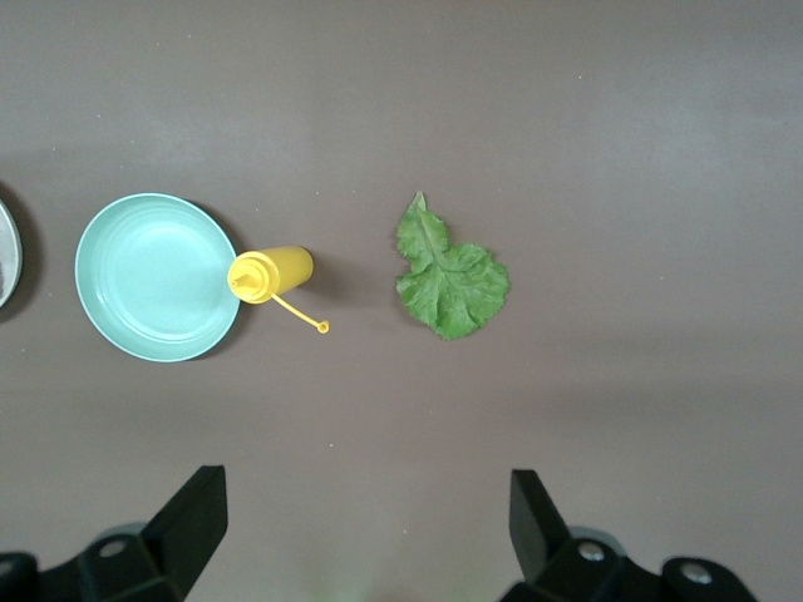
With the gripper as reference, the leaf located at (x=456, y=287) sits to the right.
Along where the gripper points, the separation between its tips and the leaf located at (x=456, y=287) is 0.407 metres.
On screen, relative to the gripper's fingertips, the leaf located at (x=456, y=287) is higher.
